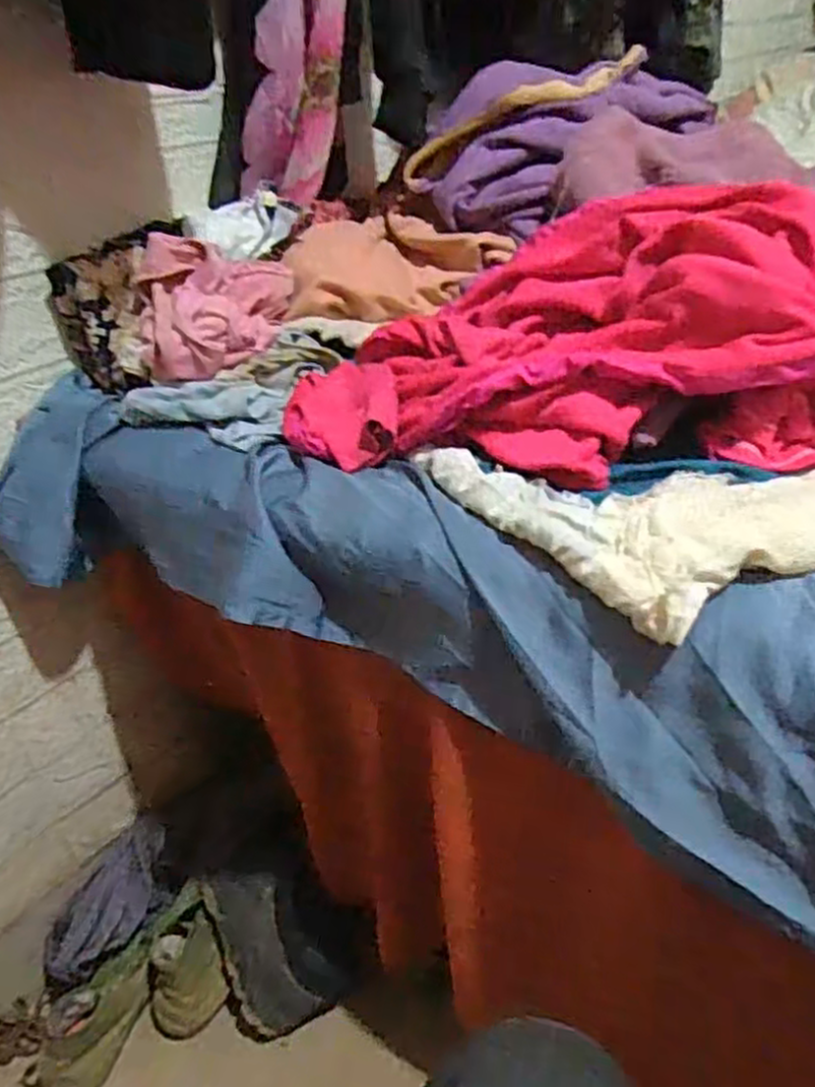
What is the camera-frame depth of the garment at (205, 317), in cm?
66.7
